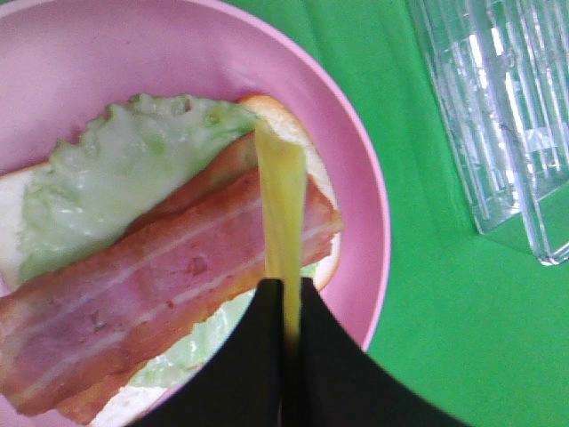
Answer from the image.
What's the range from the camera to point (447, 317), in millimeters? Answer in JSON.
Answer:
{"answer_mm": 267}
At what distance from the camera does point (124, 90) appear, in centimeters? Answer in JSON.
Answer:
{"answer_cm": 18.4}
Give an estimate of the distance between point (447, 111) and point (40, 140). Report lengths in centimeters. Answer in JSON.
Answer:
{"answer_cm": 20.8}
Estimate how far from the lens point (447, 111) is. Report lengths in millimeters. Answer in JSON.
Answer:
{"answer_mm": 255}
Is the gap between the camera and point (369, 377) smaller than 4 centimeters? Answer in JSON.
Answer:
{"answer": false}
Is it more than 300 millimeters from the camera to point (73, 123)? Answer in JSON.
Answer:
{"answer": false}
